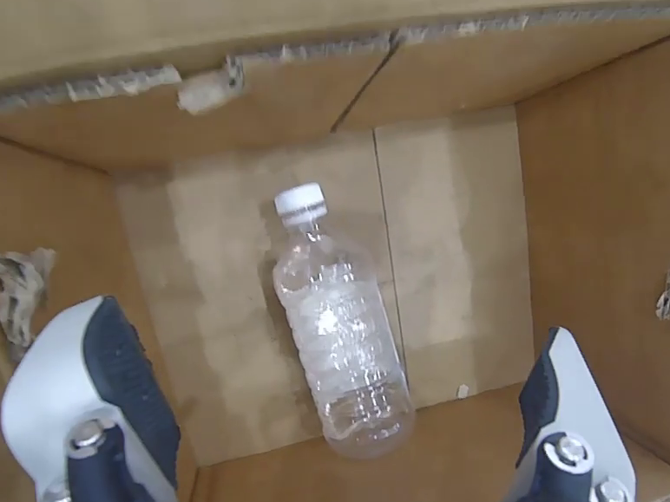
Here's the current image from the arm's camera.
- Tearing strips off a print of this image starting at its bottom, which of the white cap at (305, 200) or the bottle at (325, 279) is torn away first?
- The bottle
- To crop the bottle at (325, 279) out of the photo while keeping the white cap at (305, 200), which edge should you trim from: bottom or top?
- Bottom
